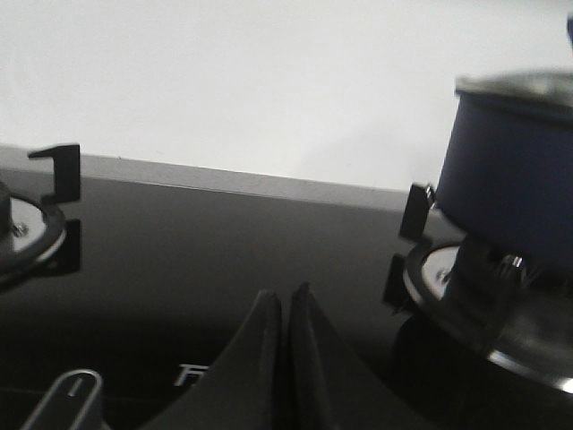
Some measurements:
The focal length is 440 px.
what's the side-to-side gap from the fingers to the light grey rounded bracket at pixel 70,407
Left 0.071 metres
In the wrist cam view, is the light grey rounded bracket at pixel 70,407 up or down from where the gripper points, and by how much?
Down 0.045 metres
please estimate depth for the light grey rounded bracket at pixel 70,407
0.147 metres
